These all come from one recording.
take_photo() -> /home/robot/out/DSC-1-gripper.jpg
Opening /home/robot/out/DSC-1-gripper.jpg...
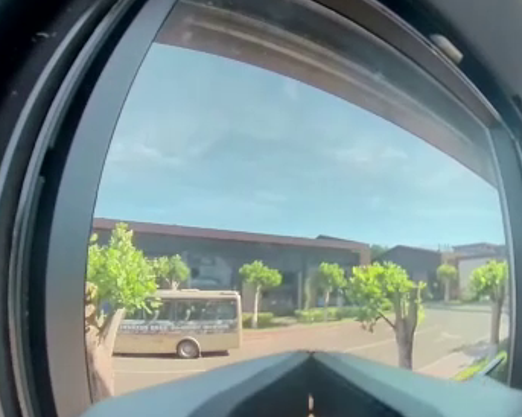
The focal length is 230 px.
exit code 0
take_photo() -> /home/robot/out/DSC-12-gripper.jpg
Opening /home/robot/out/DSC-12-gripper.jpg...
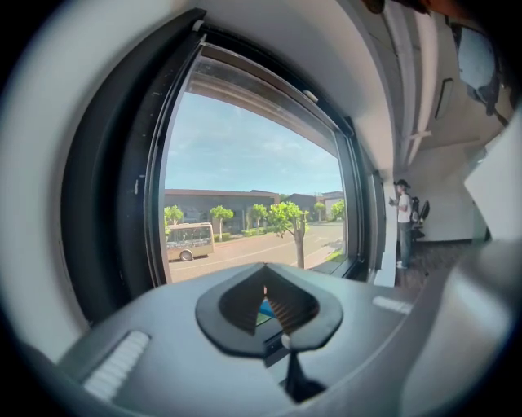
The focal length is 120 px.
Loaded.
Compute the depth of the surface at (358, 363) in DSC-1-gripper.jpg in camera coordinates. ~73 mm
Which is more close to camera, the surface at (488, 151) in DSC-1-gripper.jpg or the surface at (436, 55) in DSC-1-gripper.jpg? the surface at (436, 55) in DSC-1-gripper.jpg
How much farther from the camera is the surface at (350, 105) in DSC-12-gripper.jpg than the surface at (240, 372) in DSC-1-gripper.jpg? 387 mm
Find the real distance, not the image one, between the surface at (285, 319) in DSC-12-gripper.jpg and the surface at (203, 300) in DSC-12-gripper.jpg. ~70 mm
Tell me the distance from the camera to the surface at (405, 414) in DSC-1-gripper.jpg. ~40 mm
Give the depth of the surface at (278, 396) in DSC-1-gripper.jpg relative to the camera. ~68 mm
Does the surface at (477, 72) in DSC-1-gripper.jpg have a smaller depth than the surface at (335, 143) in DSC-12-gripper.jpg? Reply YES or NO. YES
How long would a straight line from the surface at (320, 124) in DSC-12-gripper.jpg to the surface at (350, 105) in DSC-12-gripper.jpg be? ~218 mm
